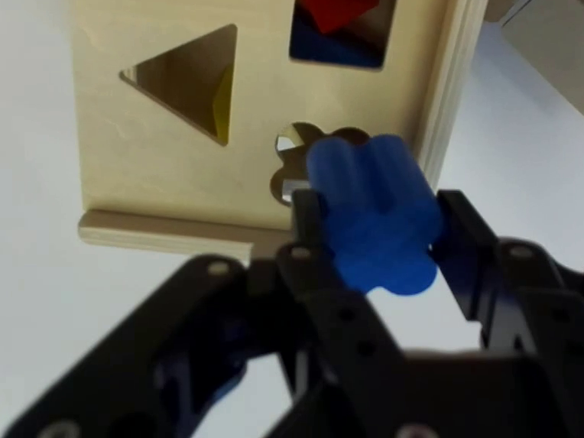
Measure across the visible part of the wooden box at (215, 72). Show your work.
Actual size ≈ 13.6 cm
Edges: (74, 72), (465, 72)
Size in pixels = 465 − 74 = 391 px
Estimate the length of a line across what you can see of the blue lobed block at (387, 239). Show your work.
Actual size ≈ 4.8 cm
Edges: (361, 145), (402, 294)
Size in pixels = √((402 − 361)² + (294 − 145)²) = 155 px
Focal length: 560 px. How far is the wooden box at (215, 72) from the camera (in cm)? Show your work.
Distance = focal length × actual size ÷ size in pixels = 560 × 13.6 ÷ 391 = 19.5 cm
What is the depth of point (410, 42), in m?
0.193
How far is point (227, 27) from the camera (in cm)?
20.2
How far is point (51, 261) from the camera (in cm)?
41.3
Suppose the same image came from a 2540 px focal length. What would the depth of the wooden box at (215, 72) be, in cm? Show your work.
Distance = focal length × actual size ÷ size in pixels = 2540 × 13.6 ÷ 391 = 88.3 cm
